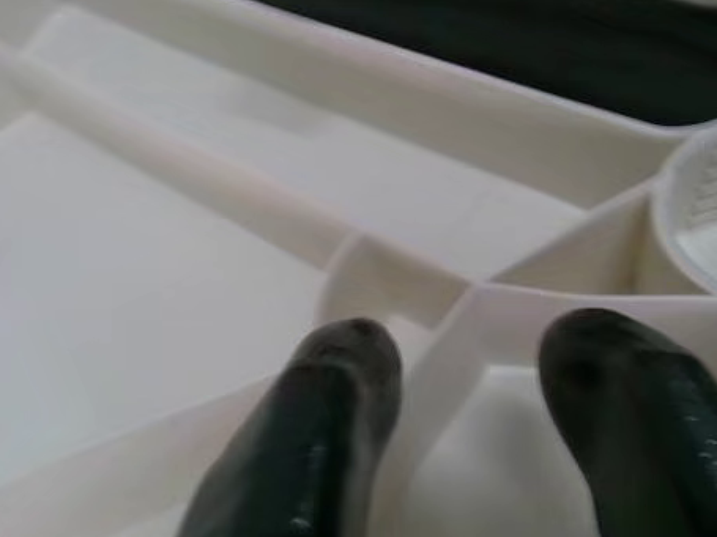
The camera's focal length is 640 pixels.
Q1. Give the depth of the surface at column 308, row 466 relative to the camera.
Options: 0.118 m | 0.062 m
A1. 0.062 m

Q2. The surface at column 481, row 331 or the surface at column 361, row 161: which one is nearer the camera?
Options: the surface at column 361, row 161 | the surface at column 481, row 331
A2. the surface at column 481, row 331

Q3. Let me know the depth of the surface at column 695, row 216.
Options: 0.295 m | 0.145 m | 0.602 m
A3. 0.145 m

